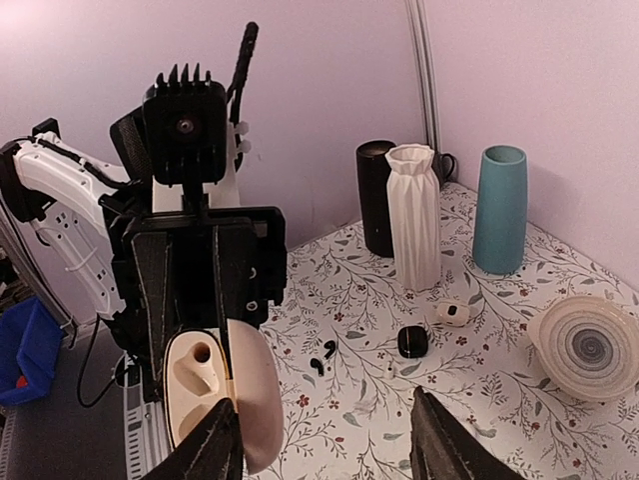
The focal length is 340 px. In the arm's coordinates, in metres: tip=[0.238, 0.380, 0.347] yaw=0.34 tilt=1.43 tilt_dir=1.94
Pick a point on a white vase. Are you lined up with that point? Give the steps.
White vase: pixel (413, 185)
Going straight down, the gripper lands: below the picture
Gap right in the picture: about 0.105 m
Gap up in the picture: about 0.371 m
Picture right, in the arm's axes = (cos(yaw), sin(yaw)) = (cos(0.34), sin(0.34)) = (0.943, 0.333)
Picture up, in the arm's axes = (-sin(yaw), cos(yaw)) = (-0.333, 0.943)
Move = gap right * picture right + gap up * picture up = 0.105 * (0.943, 0.333) + 0.371 * (-0.333, 0.943) = (-0.025, 0.385) m
New position = tip + move = (0.238, 0.380) + (-0.025, 0.385) = (0.213, 0.765) m
Distance to move = sqrt((-0.025)^2 + 0.385^2) = 0.386 m
Lined up (within 0.02 m)? 0.386 >= 0.02, so no
